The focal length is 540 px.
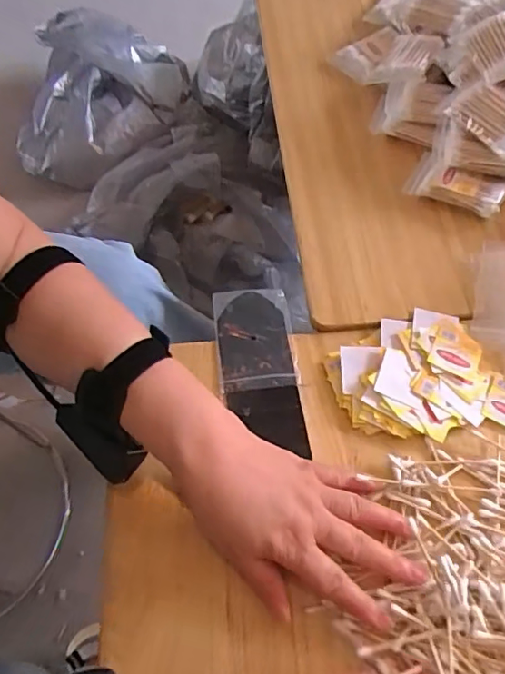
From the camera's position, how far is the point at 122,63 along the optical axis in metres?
1.342

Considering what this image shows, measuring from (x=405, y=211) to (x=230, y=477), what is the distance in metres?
0.329

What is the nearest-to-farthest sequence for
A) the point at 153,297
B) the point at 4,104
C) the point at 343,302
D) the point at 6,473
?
the point at 343,302, the point at 153,297, the point at 6,473, the point at 4,104

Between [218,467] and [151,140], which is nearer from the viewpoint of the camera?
[218,467]

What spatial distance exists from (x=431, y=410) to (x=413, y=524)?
92mm

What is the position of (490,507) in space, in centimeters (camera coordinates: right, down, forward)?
(17.0, 12.1, 38.6)

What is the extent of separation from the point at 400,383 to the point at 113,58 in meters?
1.264

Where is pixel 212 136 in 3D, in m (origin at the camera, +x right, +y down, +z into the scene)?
(-0.091, -0.450, 1.197)

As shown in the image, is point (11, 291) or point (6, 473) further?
point (6, 473)

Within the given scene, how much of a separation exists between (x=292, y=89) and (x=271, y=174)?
42.6 centimetres

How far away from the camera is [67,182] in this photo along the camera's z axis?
1.314 meters

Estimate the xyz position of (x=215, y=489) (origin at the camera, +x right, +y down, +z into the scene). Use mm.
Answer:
(-23, 97, 345)

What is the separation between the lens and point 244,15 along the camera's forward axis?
1203 millimetres

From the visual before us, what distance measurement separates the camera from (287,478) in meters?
0.368

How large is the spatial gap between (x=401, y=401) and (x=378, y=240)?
6.86 inches

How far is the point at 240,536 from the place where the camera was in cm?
35.0

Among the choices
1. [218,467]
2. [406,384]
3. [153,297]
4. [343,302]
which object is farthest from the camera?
[153,297]

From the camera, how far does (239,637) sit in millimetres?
360

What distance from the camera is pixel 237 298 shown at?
19.56 inches

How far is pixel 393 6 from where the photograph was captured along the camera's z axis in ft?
2.172

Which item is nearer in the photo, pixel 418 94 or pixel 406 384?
pixel 406 384

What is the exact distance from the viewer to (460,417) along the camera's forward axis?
42.3 centimetres

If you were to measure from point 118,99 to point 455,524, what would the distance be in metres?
1.309
